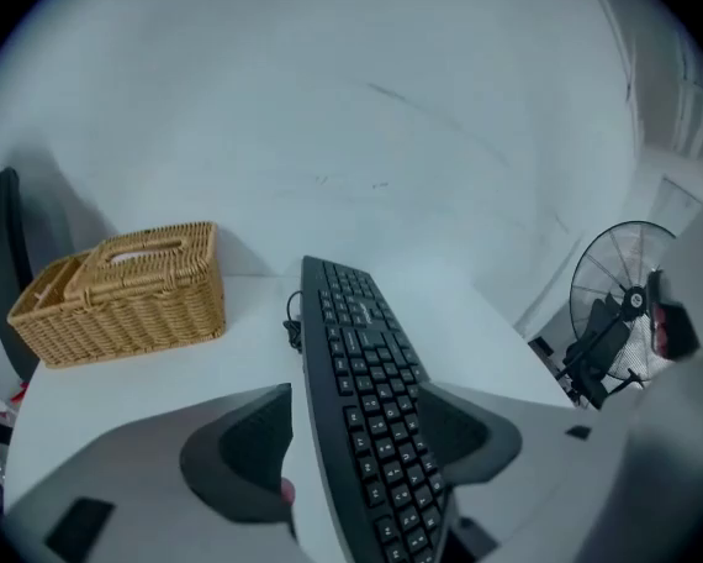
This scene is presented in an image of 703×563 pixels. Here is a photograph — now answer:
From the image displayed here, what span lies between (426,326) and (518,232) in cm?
41.9

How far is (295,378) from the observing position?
189 millimetres

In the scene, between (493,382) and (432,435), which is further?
(493,382)

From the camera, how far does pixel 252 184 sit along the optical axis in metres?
0.219

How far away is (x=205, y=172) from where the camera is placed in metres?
0.188

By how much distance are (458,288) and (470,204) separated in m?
0.190

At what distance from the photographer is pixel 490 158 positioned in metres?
0.275

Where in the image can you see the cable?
(292, 324)

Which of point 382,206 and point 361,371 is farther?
point 382,206

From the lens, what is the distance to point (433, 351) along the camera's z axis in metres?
0.251

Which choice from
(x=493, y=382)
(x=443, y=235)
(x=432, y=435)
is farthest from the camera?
(x=443, y=235)

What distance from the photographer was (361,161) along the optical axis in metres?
0.242

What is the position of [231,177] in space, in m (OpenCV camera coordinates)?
(-0.158, -0.138, 0.204)

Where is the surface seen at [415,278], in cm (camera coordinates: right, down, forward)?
(13.5, -0.7, 38.4)

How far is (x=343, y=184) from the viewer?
25.6 centimetres

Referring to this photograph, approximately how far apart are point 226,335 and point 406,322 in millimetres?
258

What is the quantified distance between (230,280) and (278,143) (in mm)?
219

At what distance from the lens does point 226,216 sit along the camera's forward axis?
23.1 centimetres

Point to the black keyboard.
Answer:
(361, 379)
